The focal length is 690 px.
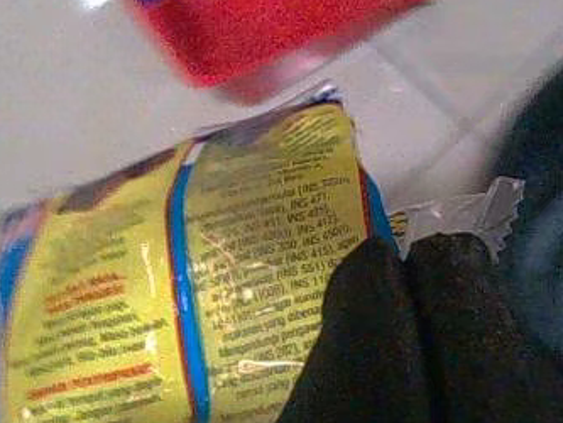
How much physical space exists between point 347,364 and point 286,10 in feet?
2.291

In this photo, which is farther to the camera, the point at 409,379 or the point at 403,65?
the point at 403,65

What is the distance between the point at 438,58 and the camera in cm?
67.2

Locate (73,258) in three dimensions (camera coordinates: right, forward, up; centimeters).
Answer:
(-3.9, 13.4, -0.9)

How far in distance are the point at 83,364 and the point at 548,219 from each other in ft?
1.802

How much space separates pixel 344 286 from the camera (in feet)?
0.262

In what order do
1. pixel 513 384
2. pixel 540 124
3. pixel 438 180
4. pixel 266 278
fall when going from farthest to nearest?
pixel 438 180 > pixel 540 124 > pixel 266 278 > pixel 513 384

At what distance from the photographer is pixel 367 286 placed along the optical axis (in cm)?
7.7

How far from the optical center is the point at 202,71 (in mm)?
674

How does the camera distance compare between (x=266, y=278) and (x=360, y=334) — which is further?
(x=266, y=278)

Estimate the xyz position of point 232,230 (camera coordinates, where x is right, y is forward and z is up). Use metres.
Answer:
(-0.008, 0.123, -0.003)

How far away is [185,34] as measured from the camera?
72.2 cm

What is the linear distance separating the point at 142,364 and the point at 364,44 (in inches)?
24.42

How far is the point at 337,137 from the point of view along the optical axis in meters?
0.132

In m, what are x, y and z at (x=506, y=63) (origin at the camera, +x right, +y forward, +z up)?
(0.218, 0.651, 0.144)

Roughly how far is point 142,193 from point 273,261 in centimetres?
3.1

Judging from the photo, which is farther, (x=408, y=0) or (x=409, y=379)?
(x=408, y=0)

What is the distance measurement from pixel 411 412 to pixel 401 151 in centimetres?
62.1

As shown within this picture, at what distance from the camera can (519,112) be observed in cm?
40.8

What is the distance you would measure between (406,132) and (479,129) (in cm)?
7.0

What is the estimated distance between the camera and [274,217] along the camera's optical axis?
0.122 meters

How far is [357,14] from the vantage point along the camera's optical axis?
66.9 cm

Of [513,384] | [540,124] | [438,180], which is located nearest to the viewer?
[513,384]
